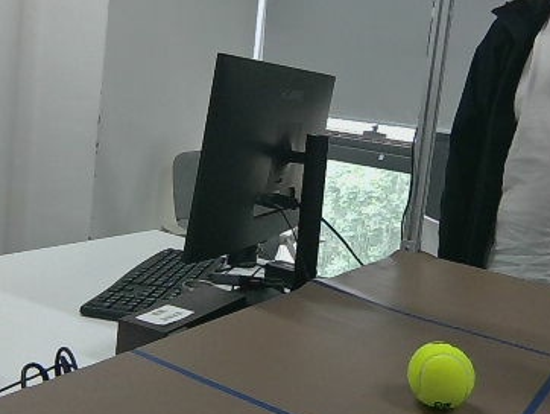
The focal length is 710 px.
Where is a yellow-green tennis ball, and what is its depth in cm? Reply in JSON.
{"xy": [441, 369], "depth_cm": 72.4}
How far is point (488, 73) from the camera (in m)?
1.51
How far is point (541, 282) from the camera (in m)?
1.45
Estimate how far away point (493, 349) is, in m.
0.94
